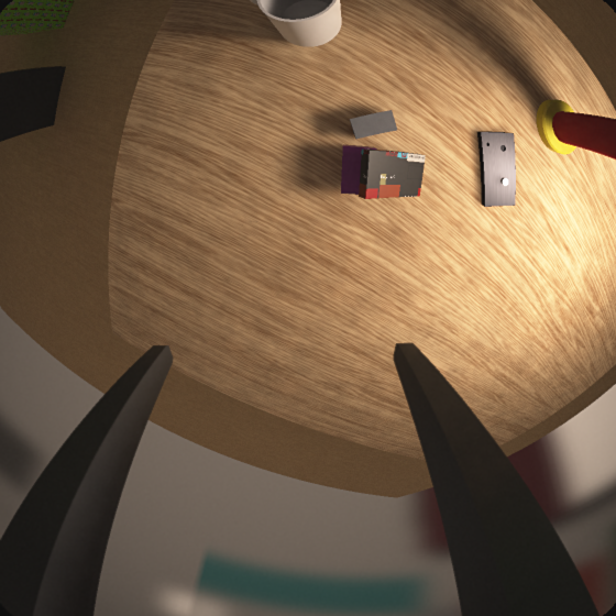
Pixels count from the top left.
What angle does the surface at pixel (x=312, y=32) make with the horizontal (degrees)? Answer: 90
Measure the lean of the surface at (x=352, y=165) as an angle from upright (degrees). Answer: 90
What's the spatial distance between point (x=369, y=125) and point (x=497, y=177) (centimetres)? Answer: 20.8
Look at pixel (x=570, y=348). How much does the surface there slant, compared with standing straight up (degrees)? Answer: 90
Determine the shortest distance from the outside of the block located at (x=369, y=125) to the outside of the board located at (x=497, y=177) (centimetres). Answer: 12.8
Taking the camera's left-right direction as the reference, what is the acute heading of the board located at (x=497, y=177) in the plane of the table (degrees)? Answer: 75
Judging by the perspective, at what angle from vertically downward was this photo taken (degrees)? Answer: 39
